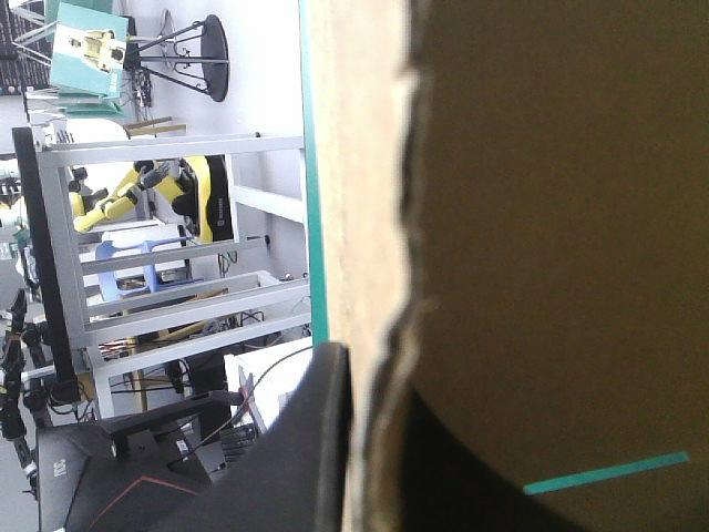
* **the spot at pixel 242,78 compared to the spot at pixel 275,54, nearer:** The spot at pixel 275,54.
* **the spot at pixel 261,299 depth value:** 2.30 m.
* **the spot at pixel 61,95 camera distance:** 3.29 m.
* **the spot at pixel 229,228 depth estimate:** 3.46 m.
* **measured depth of the spot at pixel 112,337:** 1.94 m.
* **measured depth of the spot at pixel 221,399:** 1.71 m.
* **Euclidean distance the spot at pixel 229,228 to the spot at pixel 61,95:** 1.25 m.
